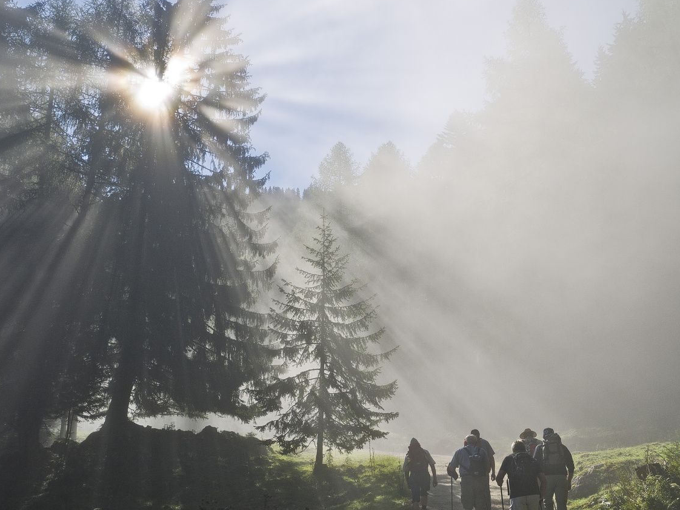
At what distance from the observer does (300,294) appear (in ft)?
58.5

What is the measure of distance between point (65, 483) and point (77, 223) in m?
7.58

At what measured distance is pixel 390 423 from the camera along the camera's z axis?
3531 cm

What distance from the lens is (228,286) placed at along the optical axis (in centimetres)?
1673

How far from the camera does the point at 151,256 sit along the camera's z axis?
15435 mm

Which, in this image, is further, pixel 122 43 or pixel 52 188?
pixel 122 43

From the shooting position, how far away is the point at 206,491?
1262 cm

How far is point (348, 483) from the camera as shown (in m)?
13.9

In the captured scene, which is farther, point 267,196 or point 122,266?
point 267,196

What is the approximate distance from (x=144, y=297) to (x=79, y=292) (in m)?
1.72

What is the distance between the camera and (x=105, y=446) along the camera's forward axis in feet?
46.2

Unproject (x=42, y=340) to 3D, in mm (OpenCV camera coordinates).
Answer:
(-7941, 2315, 12795)

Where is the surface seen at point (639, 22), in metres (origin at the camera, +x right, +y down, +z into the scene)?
(20.24, -15.68, 29.70)

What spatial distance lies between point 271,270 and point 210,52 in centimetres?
932

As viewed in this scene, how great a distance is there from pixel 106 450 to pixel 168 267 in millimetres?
5790

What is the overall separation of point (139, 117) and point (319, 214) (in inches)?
1077

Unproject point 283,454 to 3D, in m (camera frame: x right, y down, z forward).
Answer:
(-1.85, 6.74, 15.23)

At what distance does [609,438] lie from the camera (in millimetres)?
19097

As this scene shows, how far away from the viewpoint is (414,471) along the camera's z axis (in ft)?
31.9

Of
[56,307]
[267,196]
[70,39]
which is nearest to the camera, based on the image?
[56,307]

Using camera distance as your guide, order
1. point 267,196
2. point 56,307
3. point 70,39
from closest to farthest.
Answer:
point 56,307
point 70,39
point 267,196

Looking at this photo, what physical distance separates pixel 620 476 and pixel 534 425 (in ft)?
58.3
